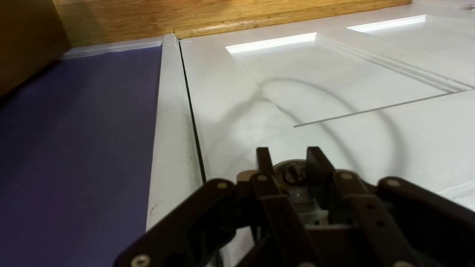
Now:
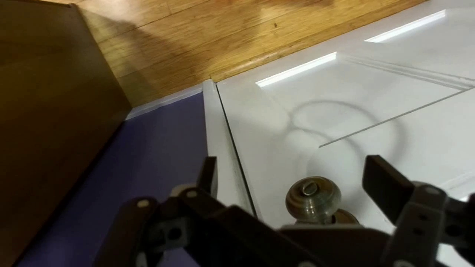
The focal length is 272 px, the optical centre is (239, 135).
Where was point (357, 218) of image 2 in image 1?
hidden
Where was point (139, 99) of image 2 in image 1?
[82, 39]
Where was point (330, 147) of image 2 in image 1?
[304, 129]
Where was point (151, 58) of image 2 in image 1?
out of view
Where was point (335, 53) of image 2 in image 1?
[315, 34]
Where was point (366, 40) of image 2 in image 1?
[348, 27]
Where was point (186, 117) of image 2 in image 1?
[138, 69]
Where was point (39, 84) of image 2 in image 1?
out of view
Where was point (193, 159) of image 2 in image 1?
[137, 117]
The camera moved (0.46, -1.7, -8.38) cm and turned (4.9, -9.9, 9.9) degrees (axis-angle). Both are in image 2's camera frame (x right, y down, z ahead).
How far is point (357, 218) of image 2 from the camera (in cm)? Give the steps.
In image 1: hidden, so can't triangulate
Estimated depth ≈ 28.0 cm
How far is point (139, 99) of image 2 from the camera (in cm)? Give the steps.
In image 1: (82, 39)
Lens distortion: small
With the camera's turn undone = (82, 39) rotated by (-4.9, 9.9, -9.9) degrees = (131, 92)
Parallax in x = 131 - 139 = -8 px, too small to triangulate
Estimated depth ≈ 108.8 cm
